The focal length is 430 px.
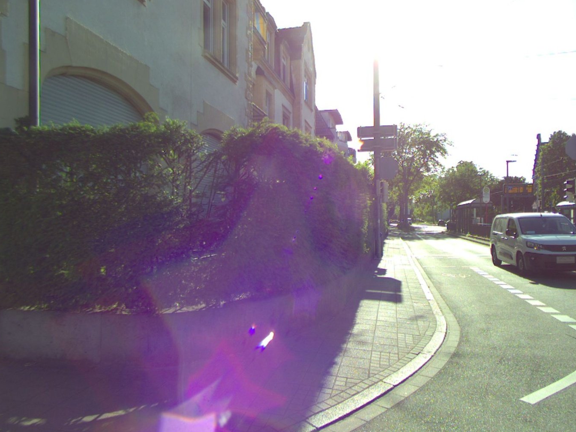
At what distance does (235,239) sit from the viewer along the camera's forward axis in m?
4.60

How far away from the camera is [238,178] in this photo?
4772 millimetres

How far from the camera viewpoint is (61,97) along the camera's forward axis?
18.9ft

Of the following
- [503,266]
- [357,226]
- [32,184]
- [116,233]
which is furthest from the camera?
[503,266]

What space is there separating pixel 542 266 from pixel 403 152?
56.4 metres

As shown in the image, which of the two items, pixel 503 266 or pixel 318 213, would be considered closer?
pixel 318 213

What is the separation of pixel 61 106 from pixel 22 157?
1325 mm

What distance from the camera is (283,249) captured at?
5.19 metres

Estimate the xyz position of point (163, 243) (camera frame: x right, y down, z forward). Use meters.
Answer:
(-1.23, 0.26, 4.23)

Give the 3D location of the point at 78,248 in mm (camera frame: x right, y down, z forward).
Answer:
(-2051, 305, 4229)

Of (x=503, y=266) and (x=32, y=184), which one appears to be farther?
(x=503, y=266)

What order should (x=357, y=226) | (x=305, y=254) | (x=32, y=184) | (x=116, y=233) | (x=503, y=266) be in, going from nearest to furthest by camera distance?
(x=116, y=233), (x=32, y=184), (x=305, y=254), (x=357, y=226), (x=503, y=266)

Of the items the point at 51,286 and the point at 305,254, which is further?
the point at 305,254

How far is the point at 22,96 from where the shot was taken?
4.90m

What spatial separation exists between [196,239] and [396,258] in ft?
44.6

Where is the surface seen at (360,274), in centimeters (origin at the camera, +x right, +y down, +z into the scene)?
(173, 135, 1008)

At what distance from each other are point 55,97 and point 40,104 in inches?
21.6

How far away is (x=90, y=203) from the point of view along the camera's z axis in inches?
166

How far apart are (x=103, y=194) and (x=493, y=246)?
48.1 feet

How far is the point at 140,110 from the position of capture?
24.4 ft

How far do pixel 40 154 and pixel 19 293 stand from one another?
1.39 m

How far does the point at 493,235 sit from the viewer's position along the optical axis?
50.7ft

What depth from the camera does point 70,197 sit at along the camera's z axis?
4251 millimetres
